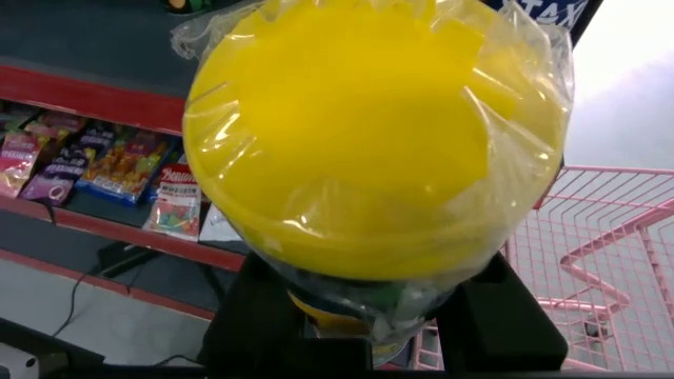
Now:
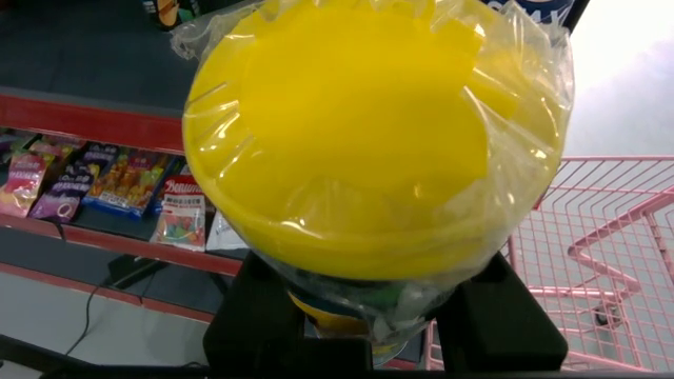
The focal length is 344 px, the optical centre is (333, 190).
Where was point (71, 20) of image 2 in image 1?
out of view
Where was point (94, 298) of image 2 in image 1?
[80, 286]
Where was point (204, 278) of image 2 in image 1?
[195, 269]
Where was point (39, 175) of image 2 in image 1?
[32, 155]
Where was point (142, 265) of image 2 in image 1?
[133, 254]
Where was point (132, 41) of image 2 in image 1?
[139, 21]
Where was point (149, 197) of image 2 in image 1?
[144, 184]
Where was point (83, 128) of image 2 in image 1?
[84, 104]
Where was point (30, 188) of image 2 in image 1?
[22, 169]
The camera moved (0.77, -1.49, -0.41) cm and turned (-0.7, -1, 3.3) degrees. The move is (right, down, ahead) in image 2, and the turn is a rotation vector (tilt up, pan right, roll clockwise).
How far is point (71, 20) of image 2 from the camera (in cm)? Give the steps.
Match in image 1: out of view, so can't triangulate
Depth by eye ≈ 49.5 cm
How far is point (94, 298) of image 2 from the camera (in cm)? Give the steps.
Match in image 1: (80, 286)
Lens distortion: small
Corrected for the turn = (80, 286) rotated by (0.7, 1, -3.3) degrees = (96, 294)
Parallax in y = 294 - 298 = -4 px, too small to triangulate
Depth by eye ≈ 117.6 cm
